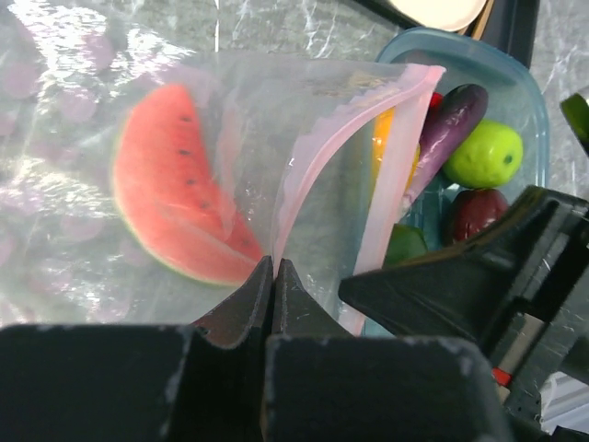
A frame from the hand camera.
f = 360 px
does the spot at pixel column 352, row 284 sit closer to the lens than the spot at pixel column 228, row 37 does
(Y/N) Y.
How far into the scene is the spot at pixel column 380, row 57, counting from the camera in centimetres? Around 29.2 centimeters.
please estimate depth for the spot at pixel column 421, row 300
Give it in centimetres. Around 19.1 centimeters.
